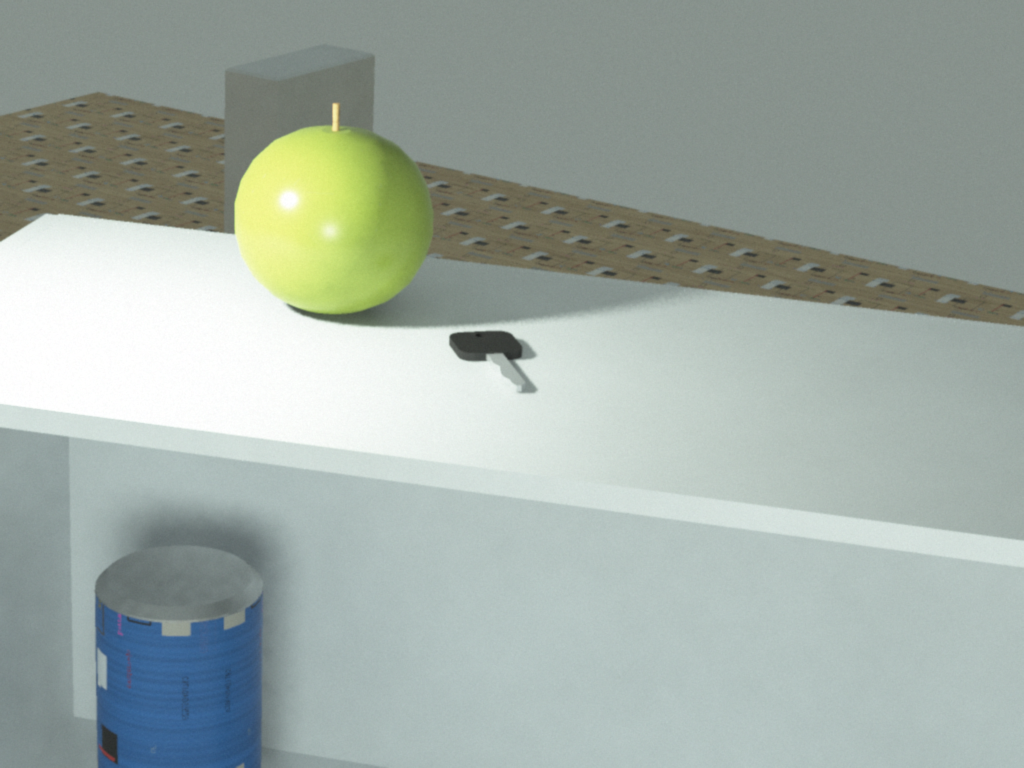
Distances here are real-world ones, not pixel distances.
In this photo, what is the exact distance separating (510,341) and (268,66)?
2501 millimetres

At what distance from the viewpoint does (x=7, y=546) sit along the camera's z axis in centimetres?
100.5

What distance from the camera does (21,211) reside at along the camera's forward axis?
592.9 cm

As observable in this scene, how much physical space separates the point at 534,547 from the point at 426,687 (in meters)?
0.085

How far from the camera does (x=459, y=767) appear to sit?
106.2cm

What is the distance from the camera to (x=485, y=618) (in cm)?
103.5

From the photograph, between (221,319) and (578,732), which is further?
(578,732)

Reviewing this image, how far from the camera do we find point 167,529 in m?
1.058

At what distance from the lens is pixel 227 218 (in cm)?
338.1

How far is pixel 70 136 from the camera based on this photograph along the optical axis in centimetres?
662.6

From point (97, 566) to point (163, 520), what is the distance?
4.1 cm

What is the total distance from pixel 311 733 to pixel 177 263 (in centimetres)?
23.3

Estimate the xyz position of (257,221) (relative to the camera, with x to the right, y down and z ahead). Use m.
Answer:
(-0.093, -0.059, 0.888)

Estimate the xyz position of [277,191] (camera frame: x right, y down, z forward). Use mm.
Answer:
(-85, -70, 884)

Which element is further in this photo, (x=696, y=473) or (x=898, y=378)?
(x=898, y=378)

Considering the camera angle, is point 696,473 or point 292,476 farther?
point 292,476

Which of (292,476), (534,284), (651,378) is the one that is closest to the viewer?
(651,378)

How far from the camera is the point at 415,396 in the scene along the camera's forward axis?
0.838 metres

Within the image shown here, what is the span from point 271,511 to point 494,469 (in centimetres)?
28.3

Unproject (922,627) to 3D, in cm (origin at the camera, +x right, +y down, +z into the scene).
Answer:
(16.7, 9.9, 98.8)

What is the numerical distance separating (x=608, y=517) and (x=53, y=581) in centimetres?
24.7

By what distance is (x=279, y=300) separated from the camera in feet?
3.052

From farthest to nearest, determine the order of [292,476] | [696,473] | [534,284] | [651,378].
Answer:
1. [292,476]
2. [534,284]
3. [651,378]
4. [696,473]
